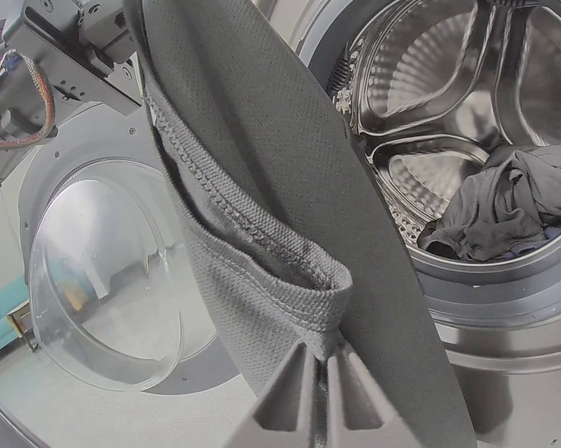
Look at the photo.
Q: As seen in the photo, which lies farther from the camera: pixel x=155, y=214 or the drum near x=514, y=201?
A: Pixel x=155, y=214.
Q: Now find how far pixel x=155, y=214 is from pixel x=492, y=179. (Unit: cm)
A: Roughly 40.2 cm.
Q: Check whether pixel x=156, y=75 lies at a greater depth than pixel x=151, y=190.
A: Nope.
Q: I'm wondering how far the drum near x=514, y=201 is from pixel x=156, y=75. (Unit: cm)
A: Roughly 33.5 cm.
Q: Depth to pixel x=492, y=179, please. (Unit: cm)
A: Roughly 20.7 cm.
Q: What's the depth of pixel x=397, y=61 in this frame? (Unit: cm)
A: Roughly 37.5 cm.
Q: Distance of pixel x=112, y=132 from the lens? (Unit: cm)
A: Roughly 27.4 cm.
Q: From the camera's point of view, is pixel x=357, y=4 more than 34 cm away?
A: Nope.
